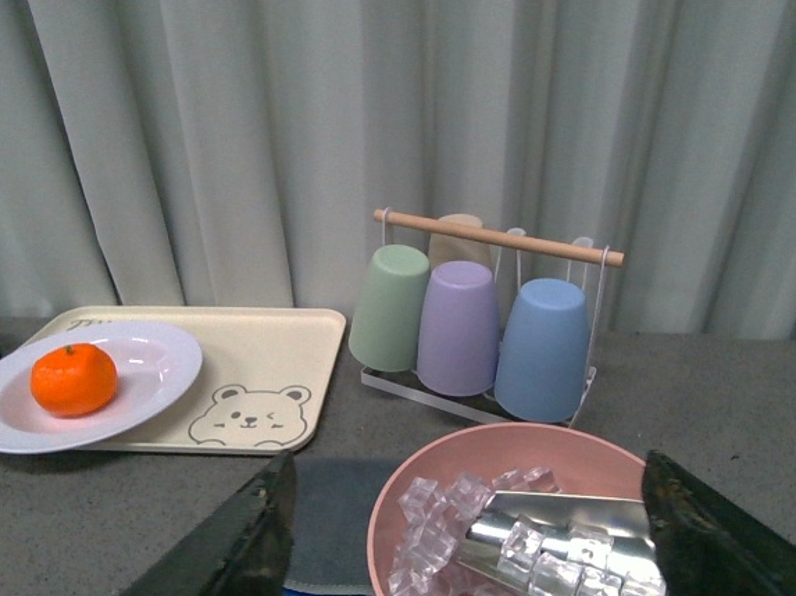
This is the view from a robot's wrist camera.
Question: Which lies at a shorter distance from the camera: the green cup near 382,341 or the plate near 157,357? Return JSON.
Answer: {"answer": "green cup"}

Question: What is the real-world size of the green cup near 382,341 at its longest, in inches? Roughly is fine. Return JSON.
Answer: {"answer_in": 5}

